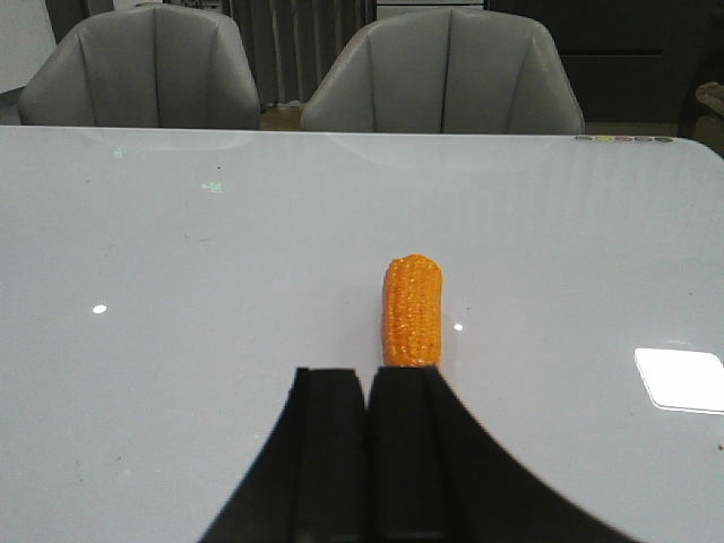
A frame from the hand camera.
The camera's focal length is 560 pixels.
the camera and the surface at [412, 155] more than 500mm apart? Yes
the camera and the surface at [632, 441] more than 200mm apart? Yes
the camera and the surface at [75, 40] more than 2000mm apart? No
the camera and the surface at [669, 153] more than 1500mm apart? No
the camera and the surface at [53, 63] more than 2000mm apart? No
